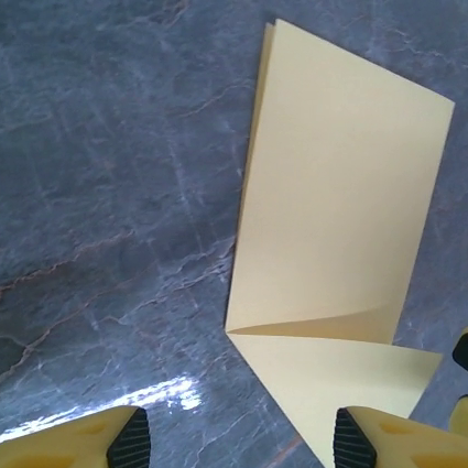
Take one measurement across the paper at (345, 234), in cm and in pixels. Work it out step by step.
Actual size ≈ 16.1 cm
Endpoints: (317, 456), (368, 63)
Size in the image = √((368 − 317)² + (456 − 63)²) = 396 px
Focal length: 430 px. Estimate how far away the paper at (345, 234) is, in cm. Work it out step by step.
Distance = focal length × actual size ÷ size in the image = 430 × 16.1 ÷ 396 = 17.5 cm
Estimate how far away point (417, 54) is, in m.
0.184
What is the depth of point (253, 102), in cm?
13.5
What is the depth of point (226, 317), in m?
0.142
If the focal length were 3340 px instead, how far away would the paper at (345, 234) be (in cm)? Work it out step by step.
Distance = focal length × actual size ÷ size in the image = 3340 × 16.1 ÷ 396 = 135.8 cm
